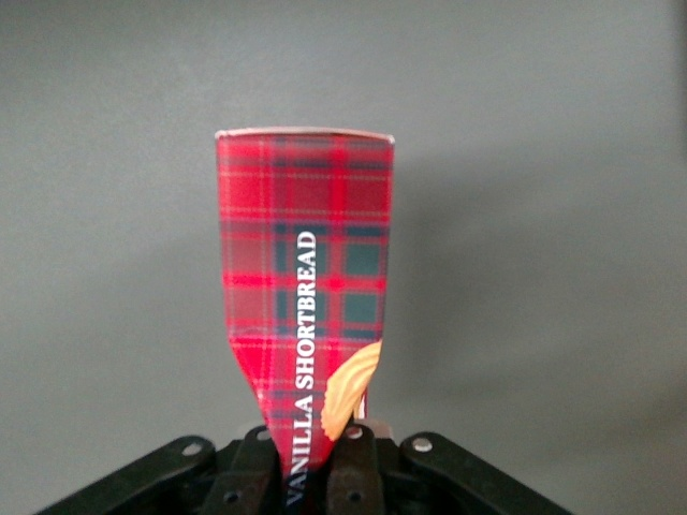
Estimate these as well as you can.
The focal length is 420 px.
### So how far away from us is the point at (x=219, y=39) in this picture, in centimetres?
About 31.6 cm

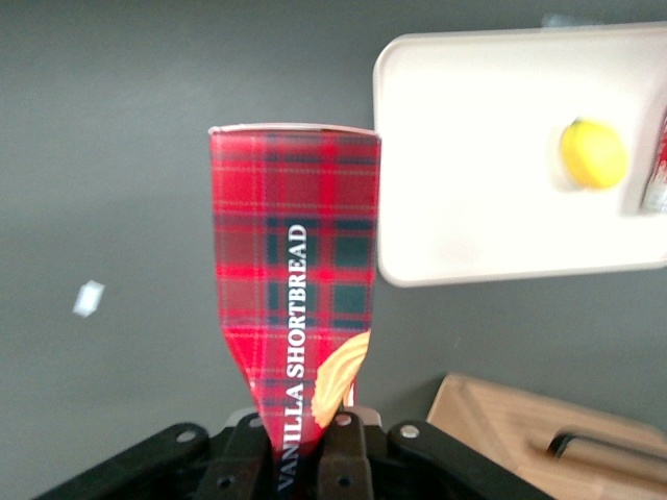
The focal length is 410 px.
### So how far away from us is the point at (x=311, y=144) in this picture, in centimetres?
About 9.4 cm

